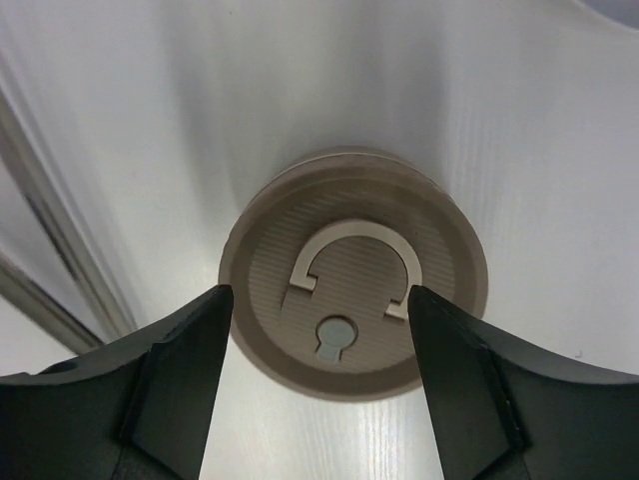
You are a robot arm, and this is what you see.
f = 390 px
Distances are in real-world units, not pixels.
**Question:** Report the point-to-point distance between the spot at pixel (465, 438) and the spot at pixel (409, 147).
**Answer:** 14.6 cm

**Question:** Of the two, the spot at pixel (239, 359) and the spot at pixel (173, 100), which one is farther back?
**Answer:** The spot at pixel (239, 359)

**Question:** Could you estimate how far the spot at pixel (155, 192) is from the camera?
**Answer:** 21.6 cm

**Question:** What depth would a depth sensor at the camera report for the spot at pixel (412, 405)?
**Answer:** 26.5 cm

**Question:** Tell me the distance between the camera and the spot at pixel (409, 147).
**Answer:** 20.2 cm

